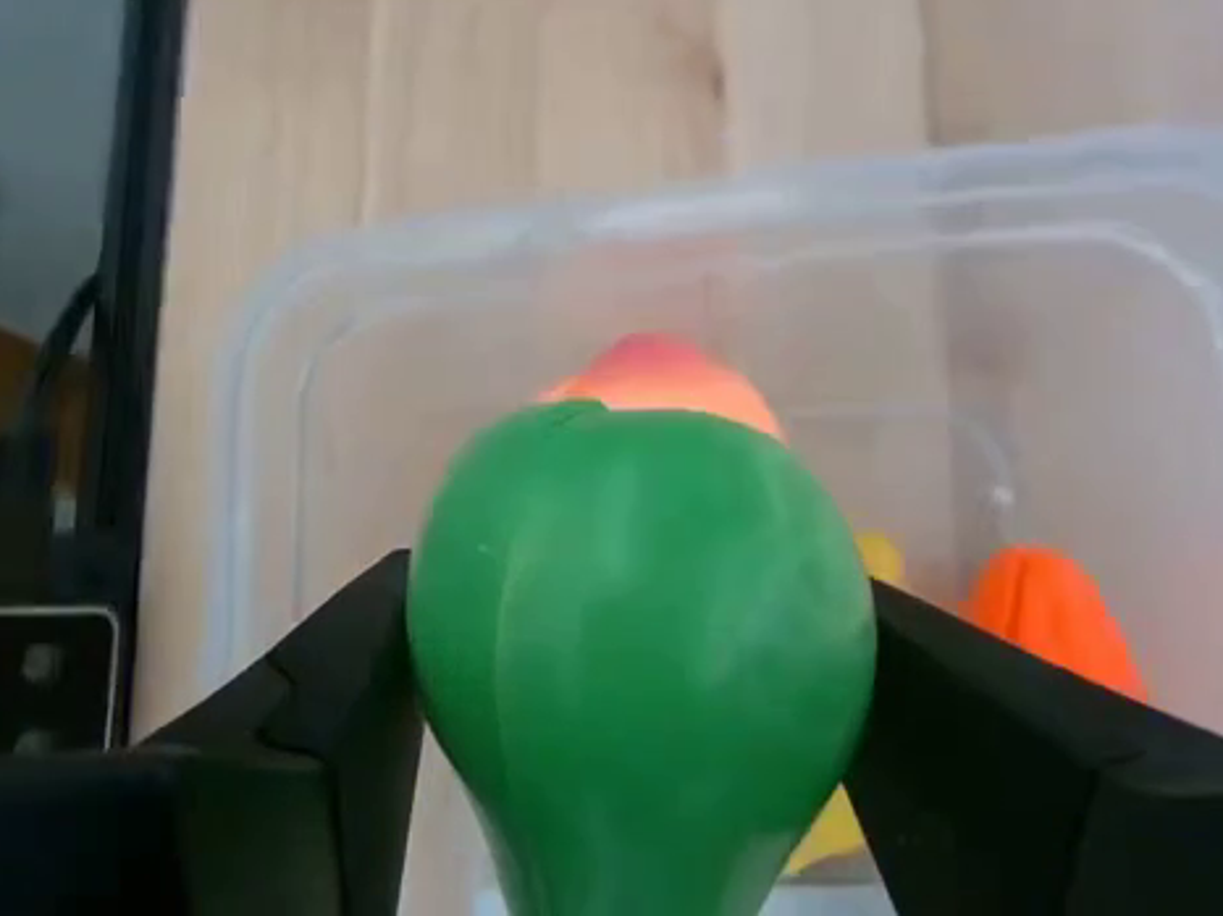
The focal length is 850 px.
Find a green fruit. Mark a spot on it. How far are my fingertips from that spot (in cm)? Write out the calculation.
Where the fingertips would meet: pixel (613, 596), depth ≈ 10.9 cm
Green fruit: pixel (646, 628), depth ≈ 6.8 cm
Ahead = object depth − fingertip depth = 6.8 − 10.9 = -4.1 cm
Right of the fingertips ≈ -0.1 cm
Down from the fingertips ≈ -0.4 cm
Straight-line distance = √(ahead² + right² + down²) = √((-4.1)² + (-0.1)² + (-0.4)²) = 4.1 cm
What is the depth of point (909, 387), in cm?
18.4
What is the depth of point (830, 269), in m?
0.191
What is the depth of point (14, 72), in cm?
123.8
